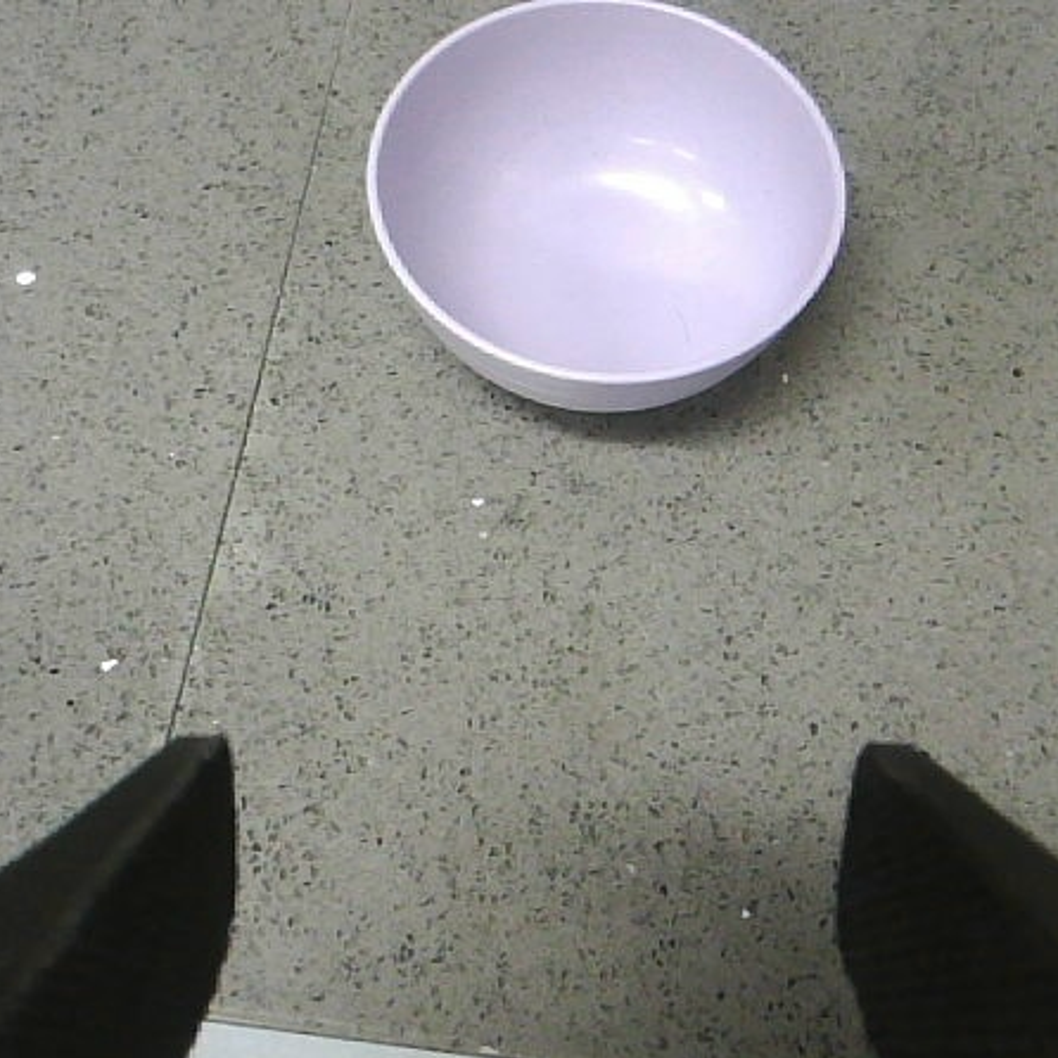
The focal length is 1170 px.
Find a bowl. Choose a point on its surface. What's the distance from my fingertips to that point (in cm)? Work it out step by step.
Where the fingertips would meet: at (549, 824), depth ~ 12.0 cm
Bowl: at (606, 188), depth ~ 38.1 cm
Ahead = object depth - fingertip depth = 38.1 - 12.0 = 26.1 cm
Right of the fingertips ~ 1.8 cm
Down from the fingertips ~ -14.1 cm
Straight-line distance = sqrt(ahead**2 + right**2 + down**2) = sqrt(26.1**2 + 1.8**2 + (-14.1)**2) = 29.7 cm
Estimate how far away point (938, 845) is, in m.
0.097
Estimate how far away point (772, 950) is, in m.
0.304
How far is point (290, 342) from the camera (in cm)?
37.0
